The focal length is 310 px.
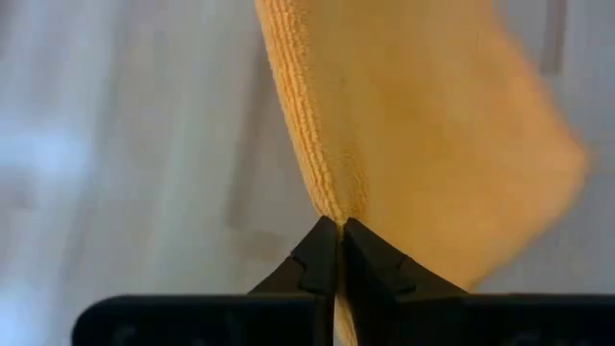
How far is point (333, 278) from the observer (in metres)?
0.073

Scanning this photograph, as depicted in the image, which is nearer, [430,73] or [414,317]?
[414,317]

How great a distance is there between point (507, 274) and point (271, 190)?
0.430 ft

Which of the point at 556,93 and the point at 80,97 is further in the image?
the point at 80,97

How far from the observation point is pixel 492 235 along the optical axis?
6.22 inches

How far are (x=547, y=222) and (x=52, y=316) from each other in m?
0.281

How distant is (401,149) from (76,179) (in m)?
0.196

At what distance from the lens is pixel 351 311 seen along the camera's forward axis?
0.090 meters

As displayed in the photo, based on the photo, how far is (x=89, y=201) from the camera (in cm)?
18.8

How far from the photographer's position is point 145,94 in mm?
193

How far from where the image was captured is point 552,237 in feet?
0.514

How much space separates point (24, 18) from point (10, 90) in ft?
0.168

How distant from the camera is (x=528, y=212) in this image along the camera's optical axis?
15.8cm

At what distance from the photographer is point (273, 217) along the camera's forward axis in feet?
0.572

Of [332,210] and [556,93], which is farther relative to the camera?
[556,93]

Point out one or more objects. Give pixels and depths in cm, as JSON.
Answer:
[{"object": "orange towel", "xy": [404, 126], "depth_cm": 16.7}]

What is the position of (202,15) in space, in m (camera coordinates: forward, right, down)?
(0.196, -0.069, -0.102)

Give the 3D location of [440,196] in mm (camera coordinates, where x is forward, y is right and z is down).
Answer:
(162, 68, 11)
